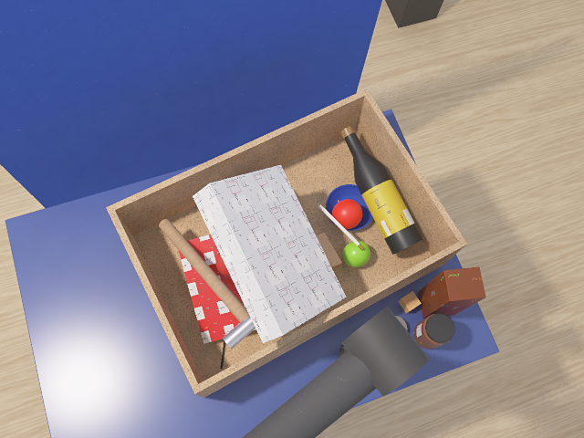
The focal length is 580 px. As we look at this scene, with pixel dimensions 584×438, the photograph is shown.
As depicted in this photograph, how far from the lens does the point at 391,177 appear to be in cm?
133.8

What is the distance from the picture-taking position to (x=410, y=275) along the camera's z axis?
1138 millimetres

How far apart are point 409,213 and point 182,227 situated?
1.663 ft

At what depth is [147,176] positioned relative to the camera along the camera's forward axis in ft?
5.79

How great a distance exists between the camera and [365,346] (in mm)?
726

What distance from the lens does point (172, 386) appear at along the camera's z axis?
1.21m

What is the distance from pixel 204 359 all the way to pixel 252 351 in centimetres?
10.0

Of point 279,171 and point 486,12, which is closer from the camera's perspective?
point 279,171

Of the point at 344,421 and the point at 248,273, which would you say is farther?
the point at 344,421

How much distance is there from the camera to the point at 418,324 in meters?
1.25

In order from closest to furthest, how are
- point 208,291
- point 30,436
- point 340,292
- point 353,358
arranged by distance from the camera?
1. point 353,358
2. point 340,292
3. point 208,291
4. point 30,436

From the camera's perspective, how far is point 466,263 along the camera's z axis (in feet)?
7.09

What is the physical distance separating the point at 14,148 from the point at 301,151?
0.68 m

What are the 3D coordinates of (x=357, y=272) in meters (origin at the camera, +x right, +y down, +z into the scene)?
(0.147, 0.120, 1.307)

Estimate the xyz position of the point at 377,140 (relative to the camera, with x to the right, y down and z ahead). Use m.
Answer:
(0.193, -0.178, 1.313)

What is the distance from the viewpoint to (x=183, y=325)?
125.2 cm

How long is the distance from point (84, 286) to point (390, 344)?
792 mm

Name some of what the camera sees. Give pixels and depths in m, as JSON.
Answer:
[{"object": "bottle", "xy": [381, 196], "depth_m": 1.266}, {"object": "box", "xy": [452, 292], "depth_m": 1.099}, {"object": "hammer", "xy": [213, 283], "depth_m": 1.129}, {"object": "cube", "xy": [409, 302], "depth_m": 1.260}]
